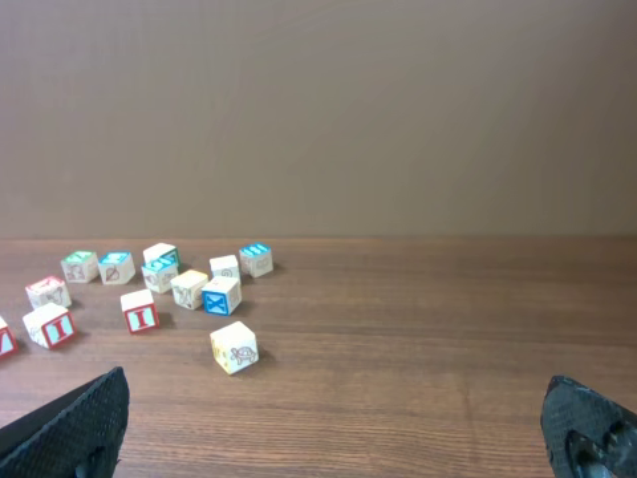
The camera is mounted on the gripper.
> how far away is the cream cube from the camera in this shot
roughly 0.370 m
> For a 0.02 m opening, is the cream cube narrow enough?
no
